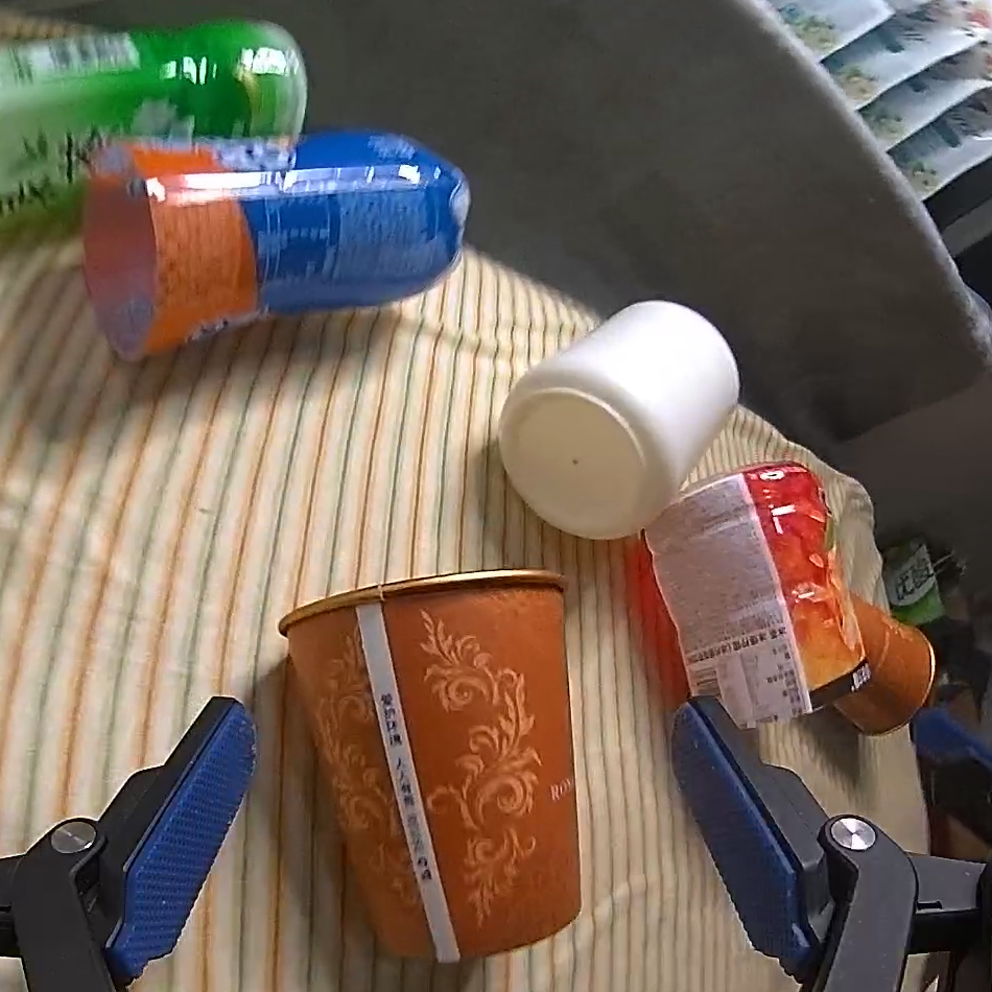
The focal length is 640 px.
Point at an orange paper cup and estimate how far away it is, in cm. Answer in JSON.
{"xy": [898, 656], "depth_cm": 29.5}
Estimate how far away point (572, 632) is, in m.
0.24
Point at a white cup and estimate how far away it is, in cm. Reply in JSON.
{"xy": [609, 424], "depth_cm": 20.7}
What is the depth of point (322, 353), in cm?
22.1
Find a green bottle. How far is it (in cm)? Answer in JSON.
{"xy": [46, 104], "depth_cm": 12.4}
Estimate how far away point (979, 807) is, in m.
0.13
